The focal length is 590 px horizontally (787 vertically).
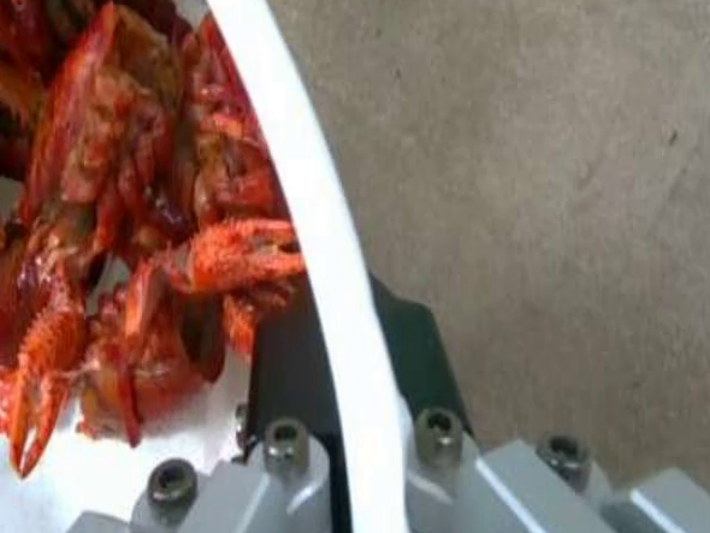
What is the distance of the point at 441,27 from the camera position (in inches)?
27.07

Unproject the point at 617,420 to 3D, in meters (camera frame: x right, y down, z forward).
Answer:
(0.313, 0.139, 0.752)

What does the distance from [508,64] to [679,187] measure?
207 mm

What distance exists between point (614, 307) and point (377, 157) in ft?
0.999

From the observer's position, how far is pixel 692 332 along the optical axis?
0.713 meters

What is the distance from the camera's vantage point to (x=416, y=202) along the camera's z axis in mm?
742

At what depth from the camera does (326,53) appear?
2.369 ft

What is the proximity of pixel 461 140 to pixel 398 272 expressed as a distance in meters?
0.148

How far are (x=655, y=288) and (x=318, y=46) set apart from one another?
44.4 cm

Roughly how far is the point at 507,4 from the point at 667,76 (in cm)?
17.4

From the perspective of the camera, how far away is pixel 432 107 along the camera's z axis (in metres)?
0.711

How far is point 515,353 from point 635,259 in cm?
15.7

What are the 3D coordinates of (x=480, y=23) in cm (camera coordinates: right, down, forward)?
(14.0, -20.7, 67.9)

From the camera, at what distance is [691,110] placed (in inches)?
25.95

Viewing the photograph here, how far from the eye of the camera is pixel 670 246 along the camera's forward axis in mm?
693

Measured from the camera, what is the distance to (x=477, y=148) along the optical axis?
71.2cm

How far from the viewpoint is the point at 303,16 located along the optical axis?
0.716 m

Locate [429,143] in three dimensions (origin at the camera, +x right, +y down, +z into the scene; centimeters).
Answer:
(8.6, -11.2, 72.2)
